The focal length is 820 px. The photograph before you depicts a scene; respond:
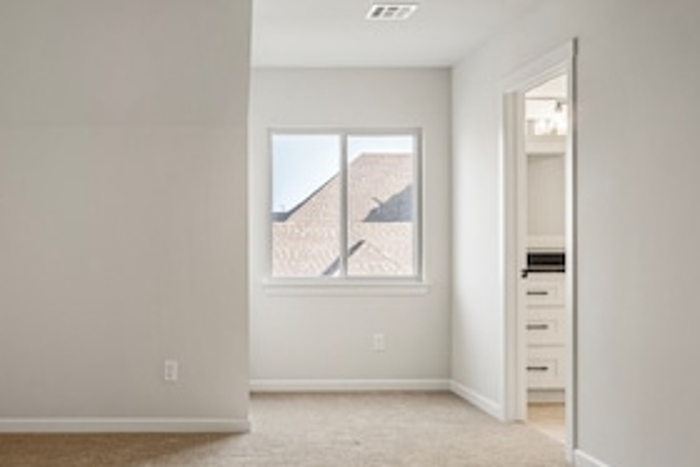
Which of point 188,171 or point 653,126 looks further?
point 188,171

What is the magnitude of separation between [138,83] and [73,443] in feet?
6.52

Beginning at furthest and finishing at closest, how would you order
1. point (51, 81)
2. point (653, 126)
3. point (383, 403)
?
point (383, 403) → point (51, 81) → point (653, 126)

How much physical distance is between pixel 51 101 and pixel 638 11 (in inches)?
114

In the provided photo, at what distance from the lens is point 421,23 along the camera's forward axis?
485 cm

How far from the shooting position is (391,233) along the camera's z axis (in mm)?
6216

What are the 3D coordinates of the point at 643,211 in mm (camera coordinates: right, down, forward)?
(1162, -93, 3590)

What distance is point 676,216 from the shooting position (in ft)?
11.1

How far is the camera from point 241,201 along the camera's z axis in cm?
460

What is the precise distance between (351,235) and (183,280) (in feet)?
6.12

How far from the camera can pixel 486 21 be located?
4857 millimetres

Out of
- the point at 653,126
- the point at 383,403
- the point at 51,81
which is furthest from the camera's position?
the point at 383,403

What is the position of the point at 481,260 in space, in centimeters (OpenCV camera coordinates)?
(82, 18, 555)

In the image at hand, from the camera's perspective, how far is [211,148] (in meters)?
4.58

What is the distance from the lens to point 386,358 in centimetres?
605

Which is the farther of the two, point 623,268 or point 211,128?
point 211,128

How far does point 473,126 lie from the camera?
5.65 meters

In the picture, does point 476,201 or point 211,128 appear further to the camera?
point 476,201

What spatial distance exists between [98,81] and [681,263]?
291cm

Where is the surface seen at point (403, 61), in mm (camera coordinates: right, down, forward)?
(346, -1210, 5876)

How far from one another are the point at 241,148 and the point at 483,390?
2.26m

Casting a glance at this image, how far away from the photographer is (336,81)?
6057 mm

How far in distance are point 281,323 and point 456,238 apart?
1.39 meters
